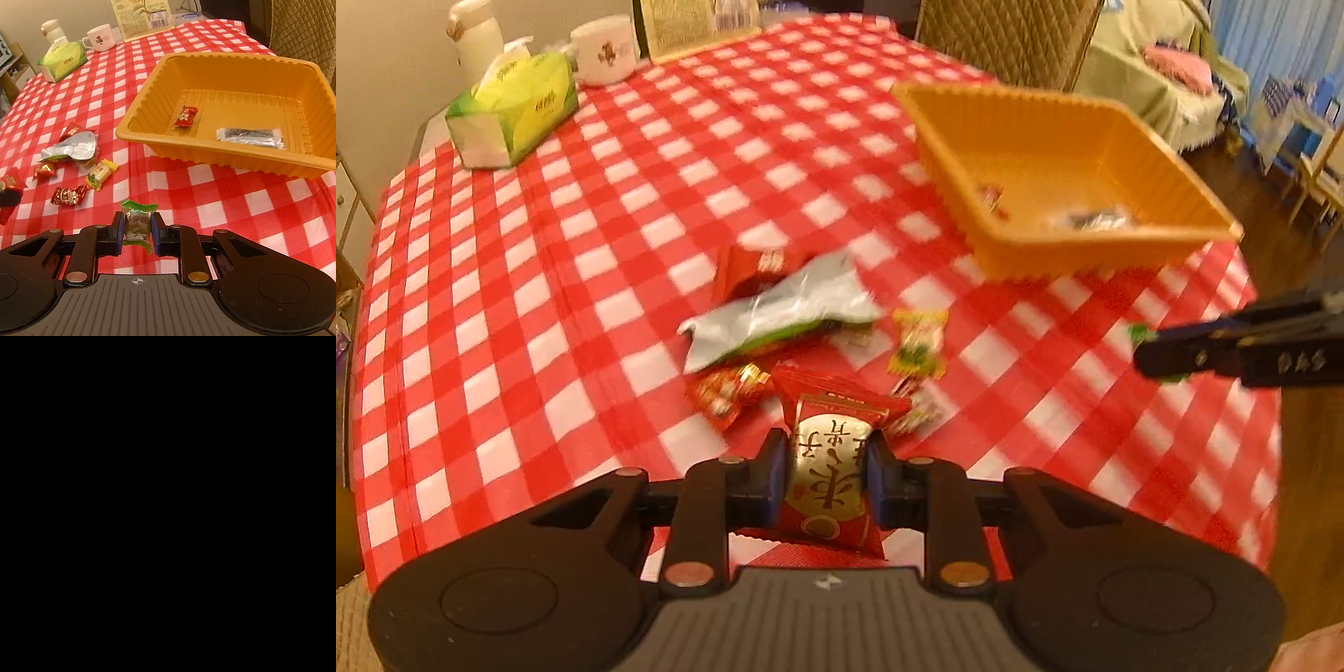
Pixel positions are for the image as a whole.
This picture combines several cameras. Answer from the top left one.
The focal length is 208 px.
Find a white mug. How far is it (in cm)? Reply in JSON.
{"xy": [100, 38], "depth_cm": 58.0}
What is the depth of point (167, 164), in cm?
26.4
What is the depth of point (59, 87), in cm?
53.7
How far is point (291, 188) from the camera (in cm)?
19.0
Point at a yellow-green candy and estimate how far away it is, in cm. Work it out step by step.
Location: (100, 174)
Endpoints: (90, 186), (110, 161)
Apparent span = sqrt((110 - 90)^2 + (186 - 161)^2) = 32 px
Real span ≈ 4.6 cm
Depth = focal length * real span / apparent span = 208 * 4.6 / 32 = 29.9 cm
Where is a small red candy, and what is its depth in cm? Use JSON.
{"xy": [185, 116], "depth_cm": 28.1}
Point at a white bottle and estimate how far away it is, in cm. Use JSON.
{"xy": [53, 31], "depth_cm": 57.6}
